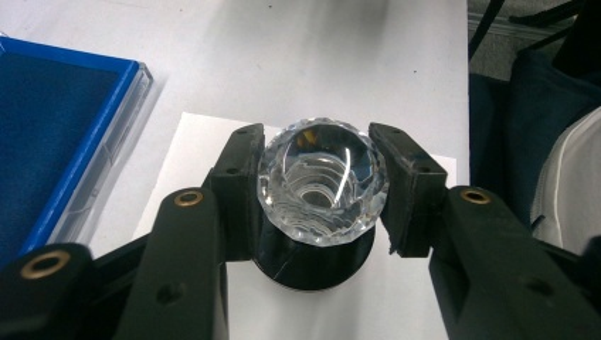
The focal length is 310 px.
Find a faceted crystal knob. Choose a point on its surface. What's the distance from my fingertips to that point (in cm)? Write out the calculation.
Where the fingertips would meet: at (314, 157), depth ≈ 10.8 cm
Faceted crystal knob: at (322, 187), depth ≈ 8.4 cm
Ahead = object depth - fingertip depth = 8.4 - 10.8 = -2.4 cm
Right of the fingertips ≈ 0.1 cm
Down from the fingertips ≈ 0.9 cm
Distance = √(ahead² + right² + down²) = √((-2.4)² + 0.1² + 0.9²) = 2.6 cm
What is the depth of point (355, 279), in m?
0.14
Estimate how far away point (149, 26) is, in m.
0.20
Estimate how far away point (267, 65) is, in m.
0.18
